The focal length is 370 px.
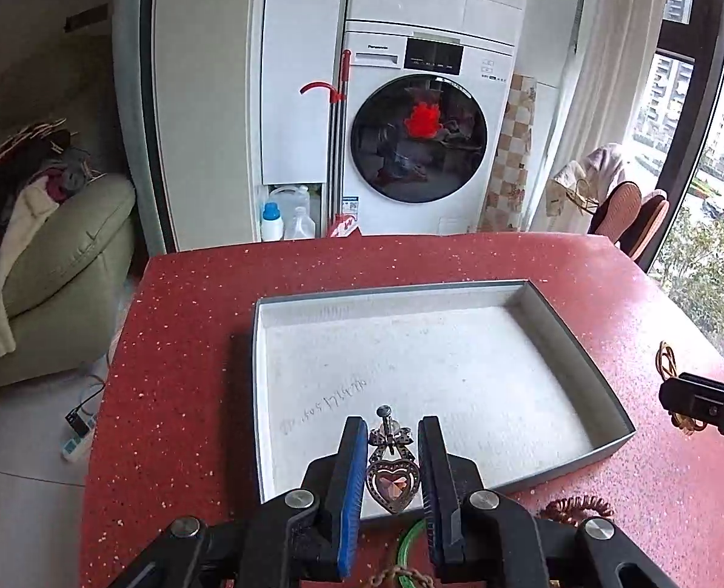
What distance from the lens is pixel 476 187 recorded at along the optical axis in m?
1.391

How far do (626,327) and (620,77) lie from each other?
105.8cm

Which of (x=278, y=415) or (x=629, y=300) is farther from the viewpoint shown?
(x=629, y=300)

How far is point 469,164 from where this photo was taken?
4.306ft

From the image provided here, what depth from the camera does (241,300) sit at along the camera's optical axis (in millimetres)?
394

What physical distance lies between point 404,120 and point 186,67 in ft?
2.398

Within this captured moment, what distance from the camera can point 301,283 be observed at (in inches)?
16.49

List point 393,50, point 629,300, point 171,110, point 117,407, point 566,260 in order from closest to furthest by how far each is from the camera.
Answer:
point 117,407, point 629,300, point 566,260, point 171,110, point 393,50

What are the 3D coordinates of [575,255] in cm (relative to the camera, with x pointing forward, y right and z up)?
(52.1, 33.3, 6.8)

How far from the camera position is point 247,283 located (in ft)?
1.369

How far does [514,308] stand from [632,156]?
1.041 m

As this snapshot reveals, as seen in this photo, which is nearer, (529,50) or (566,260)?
(566,260)

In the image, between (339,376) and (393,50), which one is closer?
(339,376)

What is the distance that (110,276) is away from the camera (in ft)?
2.567

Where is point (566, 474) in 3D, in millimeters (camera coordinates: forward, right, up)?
(241, 162, -142)

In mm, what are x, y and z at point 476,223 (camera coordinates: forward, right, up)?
(1507, 474, 304)

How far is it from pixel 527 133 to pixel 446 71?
44.9 centimetres

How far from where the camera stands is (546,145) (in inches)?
55.85

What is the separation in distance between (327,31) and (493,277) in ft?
3.366

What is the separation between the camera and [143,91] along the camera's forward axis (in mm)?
761

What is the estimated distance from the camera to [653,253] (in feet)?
3.499

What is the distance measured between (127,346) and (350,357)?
23.3cm

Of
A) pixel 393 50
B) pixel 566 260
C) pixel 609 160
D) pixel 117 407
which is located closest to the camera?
pixel 117 407
